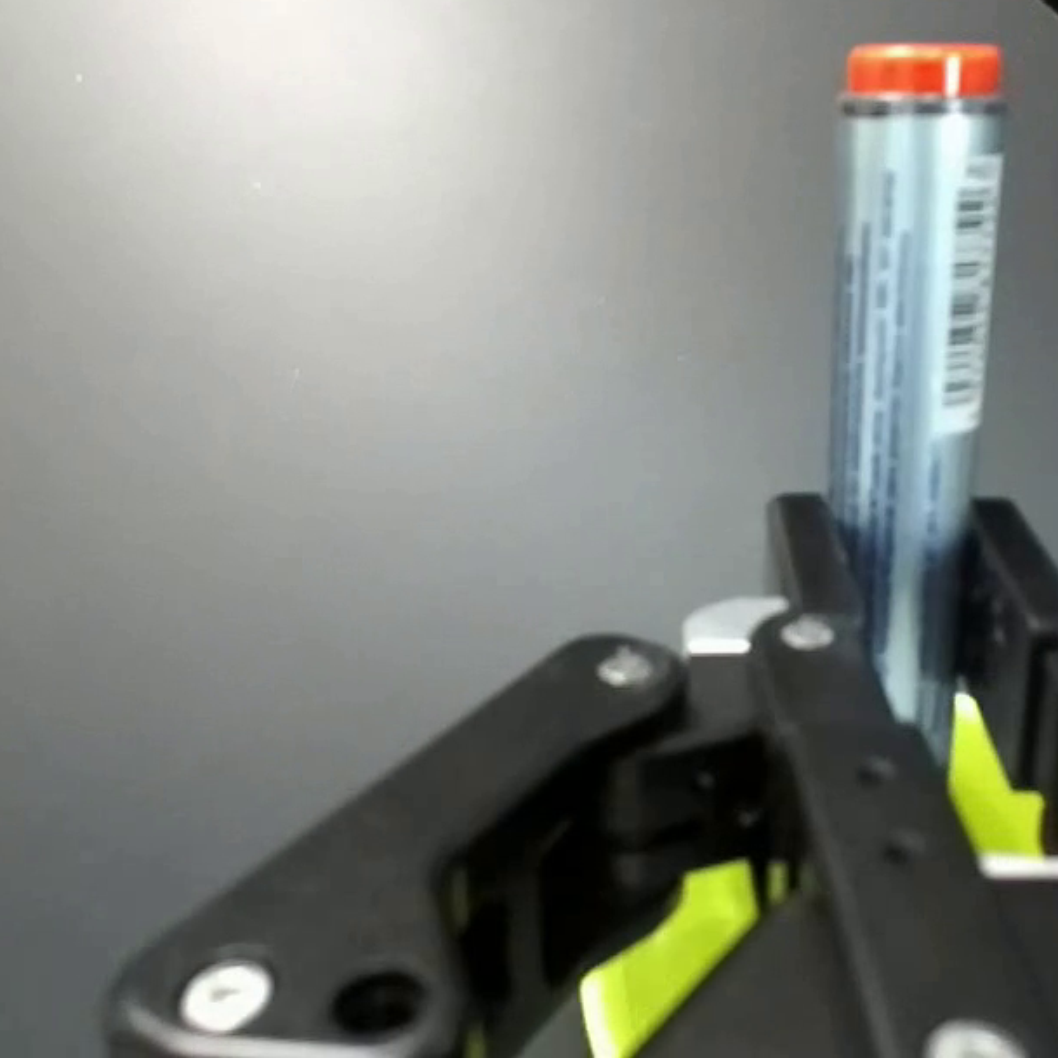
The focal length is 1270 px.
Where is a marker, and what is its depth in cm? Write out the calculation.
Position in the image: (916, 329)
Edge pixels: (833, 392), (982, 397)
Size in pixels = sqrt((982 - 833)^2 + (397 - 392)^2) = 149 px
True size: about 1.8 cm
Depth = focal length * true size / size in pixels = 1270 * 1.8 / 149 = 15.3 cm
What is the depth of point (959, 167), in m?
0.144
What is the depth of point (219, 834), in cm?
29.1
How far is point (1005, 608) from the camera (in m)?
0.146
